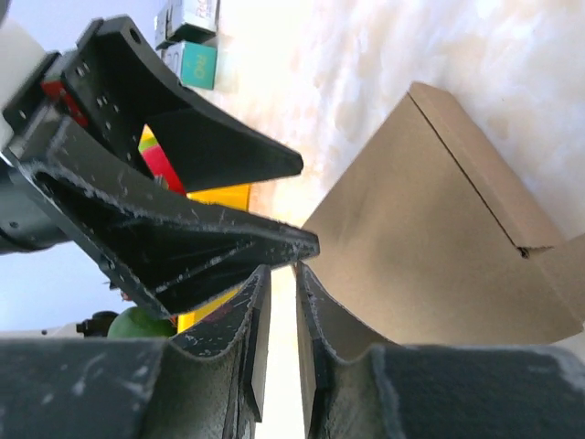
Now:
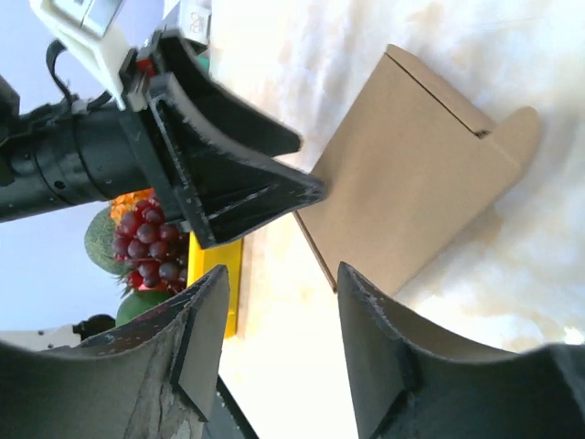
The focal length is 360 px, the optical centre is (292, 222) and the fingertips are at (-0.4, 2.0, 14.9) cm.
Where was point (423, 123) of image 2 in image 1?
[448, 205]
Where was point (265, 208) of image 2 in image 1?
[240, 264]
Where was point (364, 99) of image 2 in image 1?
[377, 147]
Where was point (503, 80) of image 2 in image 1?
[561, 169]
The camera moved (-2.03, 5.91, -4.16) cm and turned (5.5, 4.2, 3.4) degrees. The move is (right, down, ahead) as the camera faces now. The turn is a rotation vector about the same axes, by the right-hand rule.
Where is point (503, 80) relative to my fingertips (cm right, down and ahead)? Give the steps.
Match in image 1: (561, 169)
Lens distortion: small
Without the rotation = (561, 169) rotated by (-5.5, -4.2, -3.4) degrees = (517, 192)
Parallax in y = 192 - 80 = 112 px
Pixels from centre = 192 - 222 = -30 px
Depth = (focal length · move down - pixels from centre · move ahead) / parallax = (360 · 5.91 - (-30) · (-4.16)) / 112 = (2127.6 - 124.8) / 112 = 2002.8 / 112 = 17.9 cm
Right of the camera ≈ 10.6 cm
Down from the camera ≈ -7.2 cm
Offset = (right, down, depth) - fingertips = (10.6, -7.2, 17.9) - (-0.4, 2.0, 14.9) = (11.0, -9.2, 3.0) cm
Between the fingers? no
